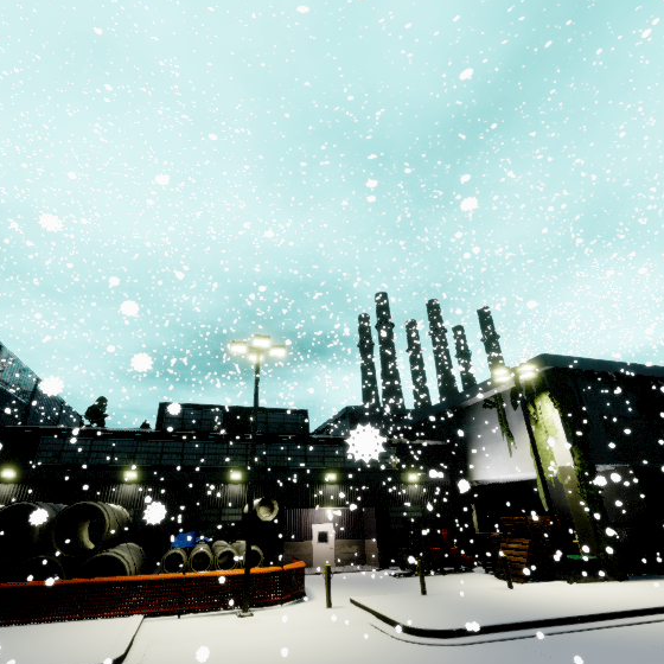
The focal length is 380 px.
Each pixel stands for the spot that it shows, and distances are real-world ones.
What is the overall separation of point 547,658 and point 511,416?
16.6 meters

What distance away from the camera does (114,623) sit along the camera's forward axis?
37.3ft

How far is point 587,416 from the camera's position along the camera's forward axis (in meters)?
21.9

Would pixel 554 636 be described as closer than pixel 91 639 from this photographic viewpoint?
No

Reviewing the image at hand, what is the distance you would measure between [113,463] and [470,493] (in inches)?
1093

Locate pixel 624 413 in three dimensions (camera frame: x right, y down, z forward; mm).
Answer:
(16951, 4817, 22988)

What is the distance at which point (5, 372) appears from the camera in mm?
28718

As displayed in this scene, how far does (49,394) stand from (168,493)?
21.4 m

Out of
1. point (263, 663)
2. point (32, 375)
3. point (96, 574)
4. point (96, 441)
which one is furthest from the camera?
point (32, 375)

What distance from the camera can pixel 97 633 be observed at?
10294 millimetres

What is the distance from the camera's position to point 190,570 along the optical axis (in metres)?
15.8

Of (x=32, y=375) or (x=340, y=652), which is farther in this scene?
(x=32, y=375)

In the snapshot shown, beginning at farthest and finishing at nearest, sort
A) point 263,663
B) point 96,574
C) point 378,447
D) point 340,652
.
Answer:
point 96,574, point 340,652, point 263,663, point 378,447

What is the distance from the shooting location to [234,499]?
2249 cm

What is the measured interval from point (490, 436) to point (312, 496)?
489 inches

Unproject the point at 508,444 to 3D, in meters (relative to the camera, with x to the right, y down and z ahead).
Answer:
(10.94, 7.10, 24.34)

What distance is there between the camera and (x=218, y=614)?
42.5ft

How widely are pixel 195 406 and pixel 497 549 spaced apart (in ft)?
68.2

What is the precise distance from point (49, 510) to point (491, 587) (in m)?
18.3

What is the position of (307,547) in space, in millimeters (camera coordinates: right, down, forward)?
(-1635, 14000, 24498)

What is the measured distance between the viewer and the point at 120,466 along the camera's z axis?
21314mm

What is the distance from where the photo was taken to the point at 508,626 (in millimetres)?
11013

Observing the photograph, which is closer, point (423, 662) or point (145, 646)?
point (423, 662)
